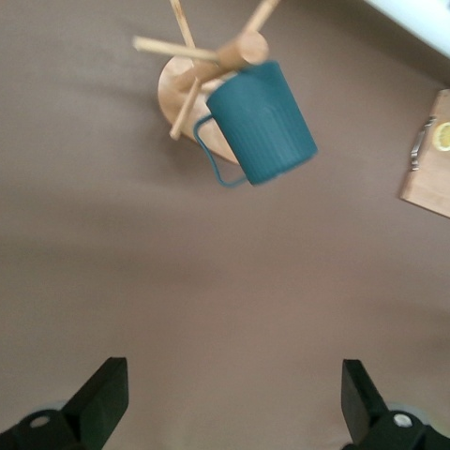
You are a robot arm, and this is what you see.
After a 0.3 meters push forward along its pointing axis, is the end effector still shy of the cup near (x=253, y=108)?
No
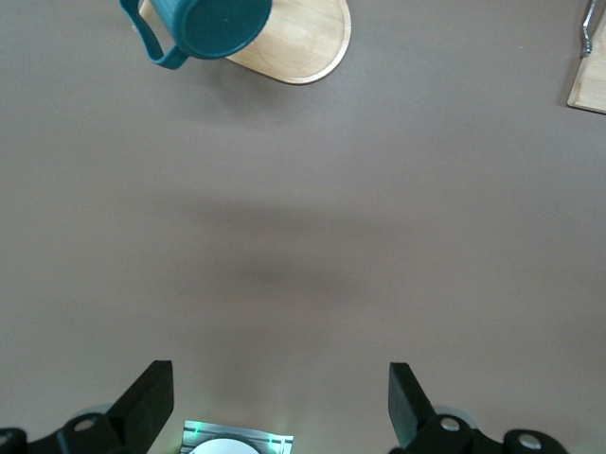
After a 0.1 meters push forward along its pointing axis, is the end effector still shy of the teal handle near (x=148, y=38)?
Yes
